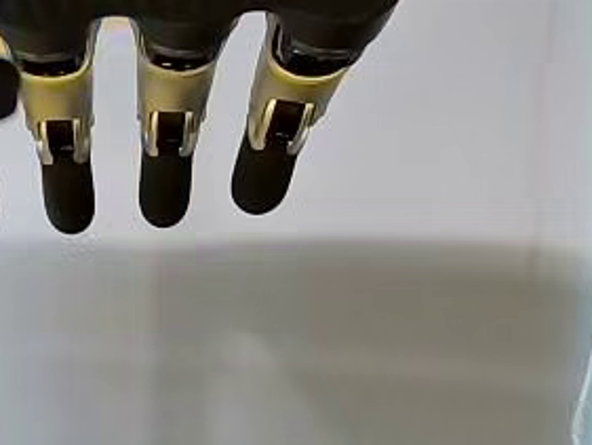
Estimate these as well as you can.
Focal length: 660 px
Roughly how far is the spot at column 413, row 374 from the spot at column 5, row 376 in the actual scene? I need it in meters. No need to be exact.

Approx. 0.46m

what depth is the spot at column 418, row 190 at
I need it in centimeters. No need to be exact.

Approx. 71cm

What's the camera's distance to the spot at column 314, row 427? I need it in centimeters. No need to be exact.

Approx. 69cm

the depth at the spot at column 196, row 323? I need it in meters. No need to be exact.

Approx. 0.71m

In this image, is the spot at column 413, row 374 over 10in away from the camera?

Yes

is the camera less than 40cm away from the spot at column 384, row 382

No

